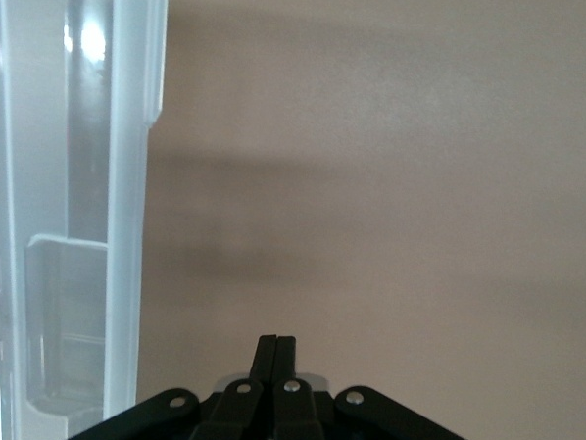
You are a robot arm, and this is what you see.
Q: How far off is the spot at pixel x=435, y=254 from whoever took this picture?
A: Roughly 33.2 cm.
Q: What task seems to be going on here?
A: Unclear, perhaps moving toward a surface
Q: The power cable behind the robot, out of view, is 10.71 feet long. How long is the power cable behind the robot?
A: The power cable is 10.71 feet long.
Q: What's the z-distance of the spot at pixel x=268, y=79 from the camera?
A: 30.8 cm.
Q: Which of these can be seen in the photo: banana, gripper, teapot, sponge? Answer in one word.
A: Gripper
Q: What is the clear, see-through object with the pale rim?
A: It looks like a translucent plastic container.
Q: What's the distance from my viewpoint to the brown table at x=398, y=178?
A: Close to 31.9 cm.
